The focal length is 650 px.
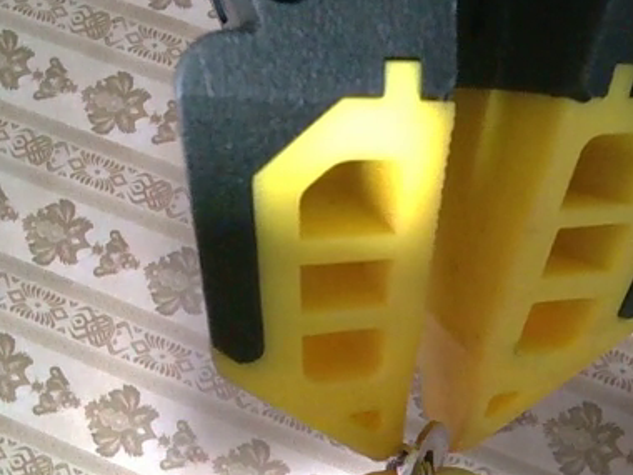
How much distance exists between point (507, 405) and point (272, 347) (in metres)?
0.039

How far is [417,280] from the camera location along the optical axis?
0.260 feet

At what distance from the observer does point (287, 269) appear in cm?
7.4

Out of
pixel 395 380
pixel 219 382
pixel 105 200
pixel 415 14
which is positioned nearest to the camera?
pixel 415 14

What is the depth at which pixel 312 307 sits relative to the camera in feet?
0.258

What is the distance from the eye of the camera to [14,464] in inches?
25.36

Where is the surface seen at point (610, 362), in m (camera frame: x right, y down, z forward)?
(0.267, 0.114, 0.555)

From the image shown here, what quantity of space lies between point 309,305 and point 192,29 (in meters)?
0.665

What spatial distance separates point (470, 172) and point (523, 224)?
0.014m

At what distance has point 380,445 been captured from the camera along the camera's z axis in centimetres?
9.4

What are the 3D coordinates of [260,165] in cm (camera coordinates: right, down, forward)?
(-0.5, -0.7, 6.6)

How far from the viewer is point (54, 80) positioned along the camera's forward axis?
71.3 cm

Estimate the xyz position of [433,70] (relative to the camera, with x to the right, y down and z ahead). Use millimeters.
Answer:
(12, -16, 64)

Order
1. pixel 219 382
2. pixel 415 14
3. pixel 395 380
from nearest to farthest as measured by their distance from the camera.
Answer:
pixel 415 14, pixel 395 380, pixel 219 382

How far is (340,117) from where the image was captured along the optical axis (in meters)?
0.065

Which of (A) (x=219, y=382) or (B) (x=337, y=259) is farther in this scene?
(A) (x=219, y=382)

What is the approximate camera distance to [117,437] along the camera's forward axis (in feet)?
2.064

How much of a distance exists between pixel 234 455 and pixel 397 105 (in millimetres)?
585

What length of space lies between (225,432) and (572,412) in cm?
31.9

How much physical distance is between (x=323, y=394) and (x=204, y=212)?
1.27 inches

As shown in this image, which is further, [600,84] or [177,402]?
[177,402]

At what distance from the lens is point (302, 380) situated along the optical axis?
3.32 inches

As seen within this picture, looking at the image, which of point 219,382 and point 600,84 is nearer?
point 600,84
